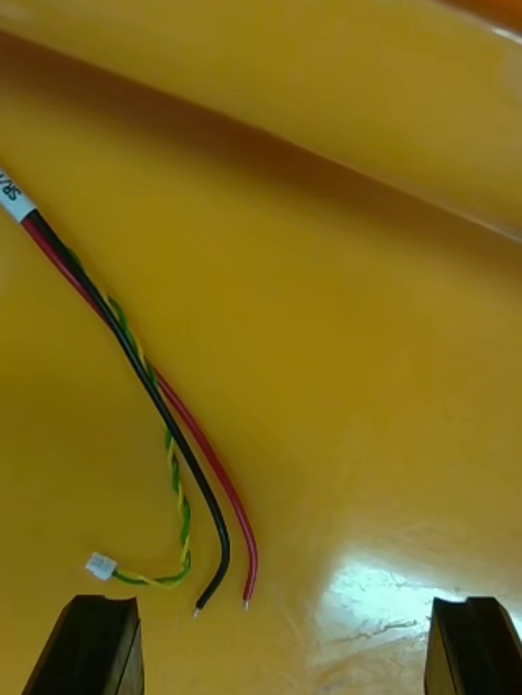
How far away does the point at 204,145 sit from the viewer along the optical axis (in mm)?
119

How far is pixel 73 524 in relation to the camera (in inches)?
5.93

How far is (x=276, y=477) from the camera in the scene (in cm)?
14.4

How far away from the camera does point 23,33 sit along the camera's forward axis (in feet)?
0.371

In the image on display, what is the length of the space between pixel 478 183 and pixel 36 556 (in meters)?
0.126

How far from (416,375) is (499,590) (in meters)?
0.060

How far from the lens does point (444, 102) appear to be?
11.4cm

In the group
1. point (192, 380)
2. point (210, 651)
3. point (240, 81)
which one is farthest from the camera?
point (210, 651)

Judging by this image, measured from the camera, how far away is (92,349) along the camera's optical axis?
134 millimetres

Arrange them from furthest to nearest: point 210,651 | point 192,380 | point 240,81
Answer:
point 210,651 → point 192,380 → point 240,81

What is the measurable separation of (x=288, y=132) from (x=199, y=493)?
8.0 cm

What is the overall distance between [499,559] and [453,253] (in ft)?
0.242

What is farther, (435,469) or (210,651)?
(210,651)

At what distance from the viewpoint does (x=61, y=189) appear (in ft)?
0.402

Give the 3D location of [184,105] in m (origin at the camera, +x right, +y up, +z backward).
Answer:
(-0.014, 0.044, -0.116)

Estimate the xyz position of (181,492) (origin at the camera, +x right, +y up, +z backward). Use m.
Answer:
(-0.017, -0.032, -0.146)

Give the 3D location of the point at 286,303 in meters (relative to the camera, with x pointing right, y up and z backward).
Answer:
(0.005, 0.009, -0.129)

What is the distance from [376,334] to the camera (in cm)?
13.1

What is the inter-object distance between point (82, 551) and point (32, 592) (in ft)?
0.058

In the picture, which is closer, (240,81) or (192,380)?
(240,81)

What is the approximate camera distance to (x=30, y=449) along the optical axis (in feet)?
0.471

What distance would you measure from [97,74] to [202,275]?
1.63 inches

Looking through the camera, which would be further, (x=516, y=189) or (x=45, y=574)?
(x=45, y=574)
